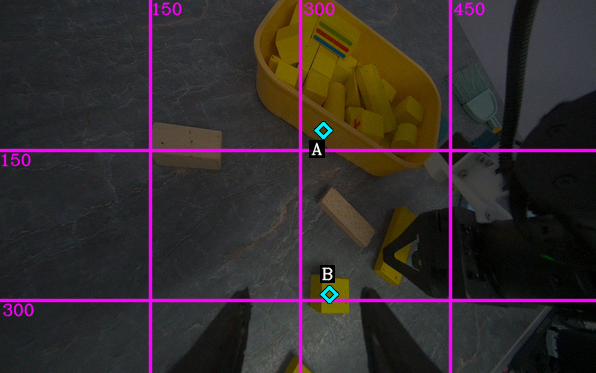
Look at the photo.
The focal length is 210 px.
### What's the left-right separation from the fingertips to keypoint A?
Looks like 26 millimetres right.

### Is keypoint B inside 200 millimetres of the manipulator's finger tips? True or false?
true

